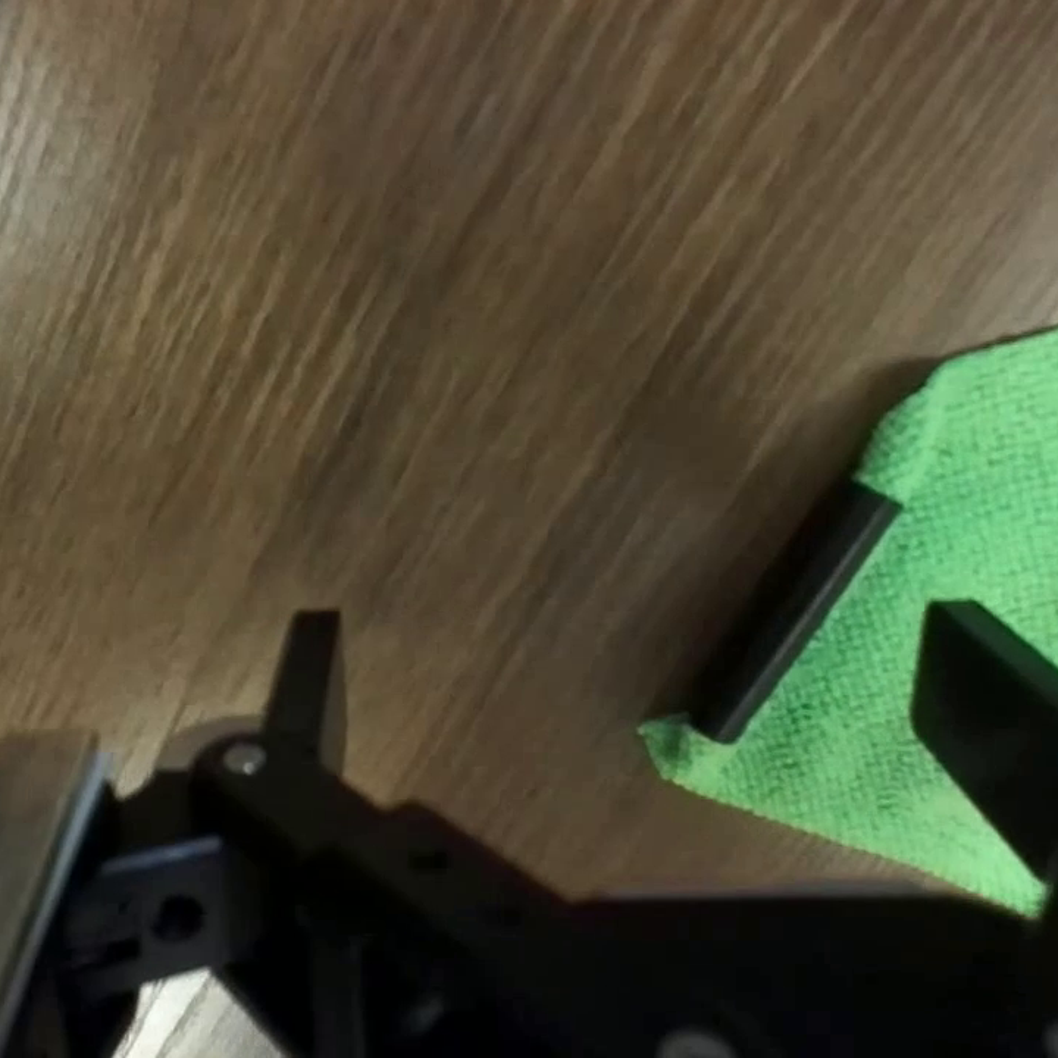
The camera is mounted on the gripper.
> What's the span of the black bar-like strip along its longest direction in metres? Number only.
0.050
> The black bar-like strip — depth in metres? Number only.
0.178
> Do you know how wide the black bar-like strip is in metres? Number only.
0.013
